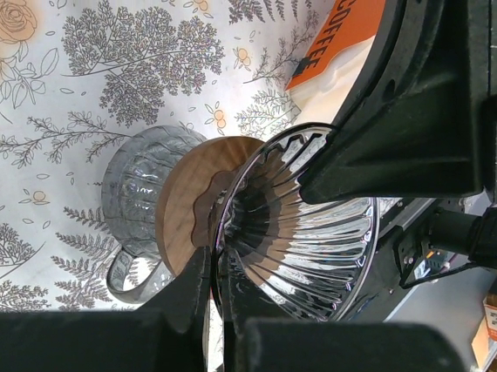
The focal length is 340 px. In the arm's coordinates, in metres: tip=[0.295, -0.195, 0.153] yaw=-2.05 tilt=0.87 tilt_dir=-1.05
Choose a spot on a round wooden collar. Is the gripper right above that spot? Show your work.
Round wooden collar: pixel (192, 189)
Going straight down, the gripper lands at: (174, 236)
Error right in the image ≈ 0.011 m
Error up in the image ≈ 0.025 m
Image right, in the arm's axes = (cos(yaw), sin(yaw)) = (cos(-2.05), sin(-2.05)) = (-0.461, -0.887)
Image up, in the arm's axes = (-sin(yaw), cos(yaw)) = (0.887, -0.461)
Move = error right × image right + error up × image up = 0.011 × (-0.461, -0.887) + 0.025 × (0.887, -0.461) = (0.017, -0.021) m
Goal = tip + move = (0.295, -0.195) + (0.017, -0.021) = (0.312, -0.216) m
Distance to move = √(0.017² + (-0.021)²) = 0.027 m
Lined up (within 0.02 m)? 0.027 ≥ 0.02, so no
